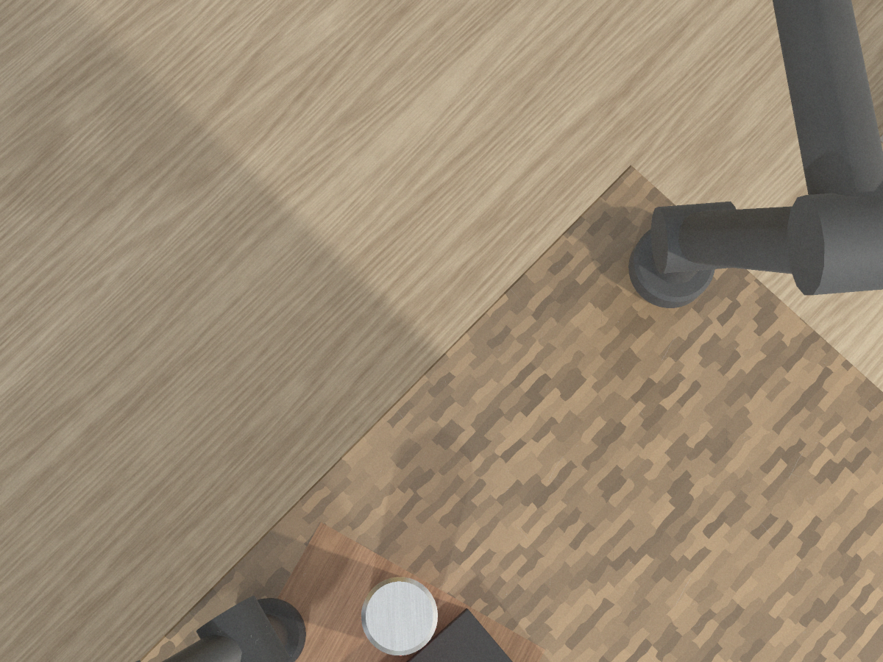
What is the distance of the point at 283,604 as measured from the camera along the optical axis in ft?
3.571

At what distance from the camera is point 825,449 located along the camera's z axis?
1172mm

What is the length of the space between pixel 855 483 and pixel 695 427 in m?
0.167

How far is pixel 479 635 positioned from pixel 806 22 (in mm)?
622

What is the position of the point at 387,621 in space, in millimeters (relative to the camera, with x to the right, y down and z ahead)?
(-46, 249, 1002)

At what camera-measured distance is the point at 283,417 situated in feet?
6.503

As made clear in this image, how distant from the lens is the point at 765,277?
6.774 ft

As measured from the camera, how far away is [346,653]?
1.112m

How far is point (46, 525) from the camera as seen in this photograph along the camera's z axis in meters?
1.930

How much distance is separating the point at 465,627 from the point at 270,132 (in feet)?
4.025

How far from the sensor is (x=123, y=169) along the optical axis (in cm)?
206.6

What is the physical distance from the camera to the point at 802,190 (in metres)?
2.102

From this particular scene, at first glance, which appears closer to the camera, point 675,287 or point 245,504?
point 675,287

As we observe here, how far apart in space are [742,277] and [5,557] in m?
1.317

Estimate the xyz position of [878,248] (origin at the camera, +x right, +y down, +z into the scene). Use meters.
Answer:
(0.260, -0.049, 0.697)

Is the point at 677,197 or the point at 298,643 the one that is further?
the point at 677,197

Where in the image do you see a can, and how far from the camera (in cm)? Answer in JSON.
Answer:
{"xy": [399, 616], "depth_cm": 100.3}

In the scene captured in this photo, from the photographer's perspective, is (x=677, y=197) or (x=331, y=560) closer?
(x=331, y=560)
